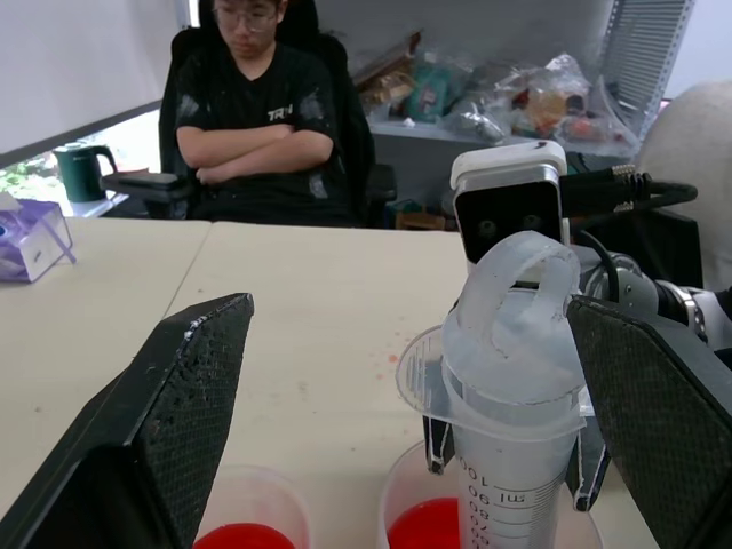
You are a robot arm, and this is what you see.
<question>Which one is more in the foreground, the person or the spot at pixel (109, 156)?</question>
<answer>It's the person.</answer>
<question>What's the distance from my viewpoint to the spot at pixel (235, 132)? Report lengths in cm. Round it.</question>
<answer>Its depth is about 107 centimetres.</answer>
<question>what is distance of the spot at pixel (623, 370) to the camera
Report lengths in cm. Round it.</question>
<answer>Somewhere near 8 centimetres.</answer>
